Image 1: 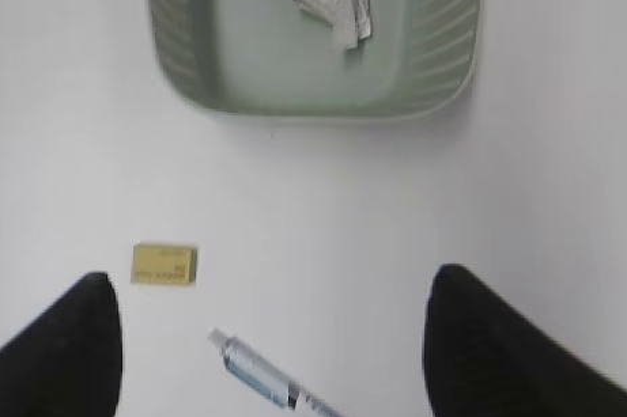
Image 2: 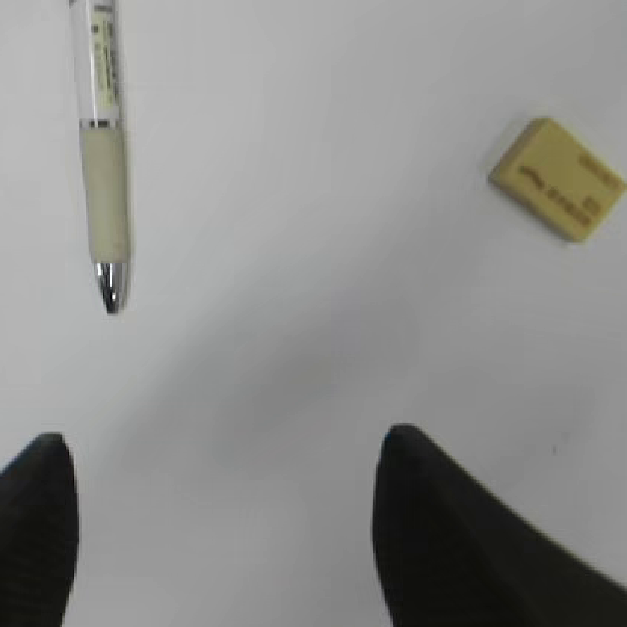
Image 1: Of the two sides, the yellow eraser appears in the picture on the left.
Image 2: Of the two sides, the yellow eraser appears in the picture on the right.
